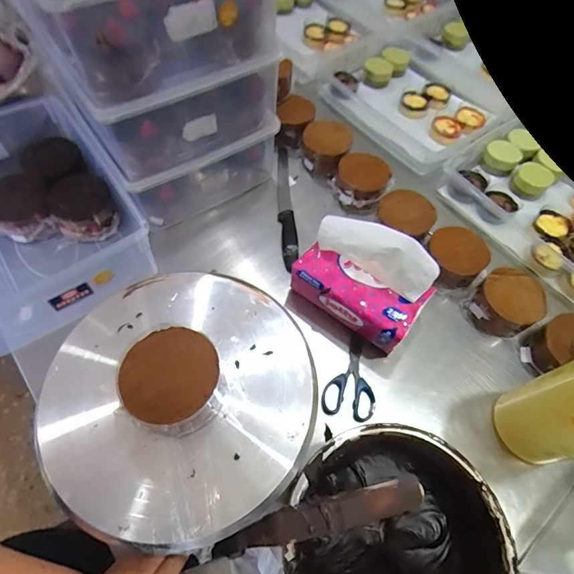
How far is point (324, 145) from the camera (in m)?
0.741
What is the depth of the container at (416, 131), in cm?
87.6
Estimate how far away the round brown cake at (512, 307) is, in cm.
62.1
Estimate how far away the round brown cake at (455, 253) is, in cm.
65.1
